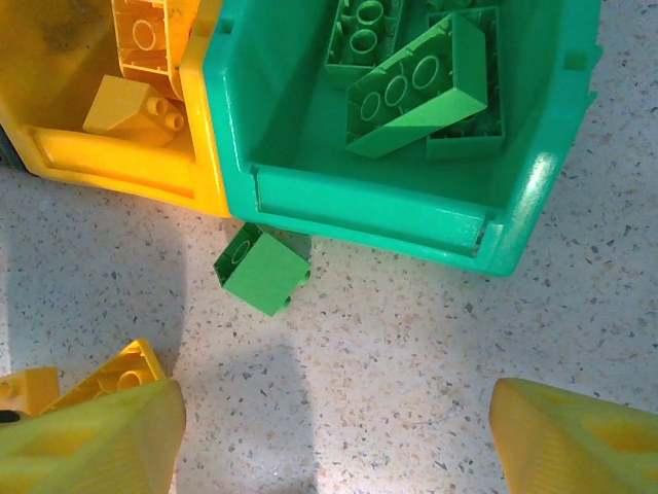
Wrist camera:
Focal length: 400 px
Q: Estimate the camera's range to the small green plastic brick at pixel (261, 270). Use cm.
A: Roughly 17.8 centimeters.
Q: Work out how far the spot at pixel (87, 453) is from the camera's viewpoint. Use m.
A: It's about 0.060 meters away.
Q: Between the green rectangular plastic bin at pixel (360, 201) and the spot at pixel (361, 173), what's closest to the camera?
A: The green rectangular plastic bin at pixel (360, 201).
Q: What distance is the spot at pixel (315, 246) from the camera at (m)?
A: Roughly 0.202 meters.
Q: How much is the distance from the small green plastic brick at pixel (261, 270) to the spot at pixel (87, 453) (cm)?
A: Straight line: 12.0 centimeters.
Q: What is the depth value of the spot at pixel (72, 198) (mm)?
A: I'd say 243 millimeters.
